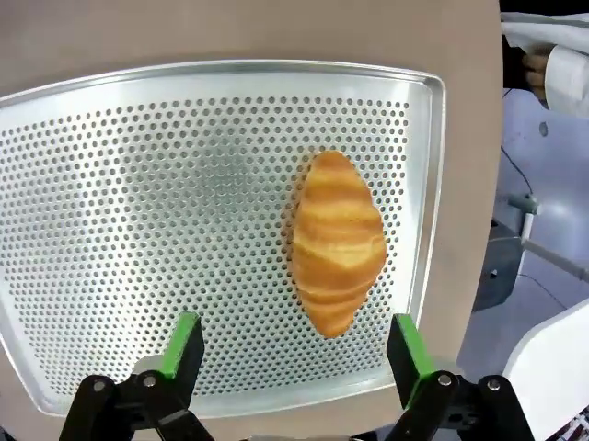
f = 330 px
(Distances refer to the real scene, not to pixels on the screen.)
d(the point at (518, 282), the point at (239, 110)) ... 1881 mm.
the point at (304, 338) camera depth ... 286 mm.
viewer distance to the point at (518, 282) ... 1542 mm.
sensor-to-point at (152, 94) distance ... 198 mm.
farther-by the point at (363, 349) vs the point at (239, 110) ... 90 mm.
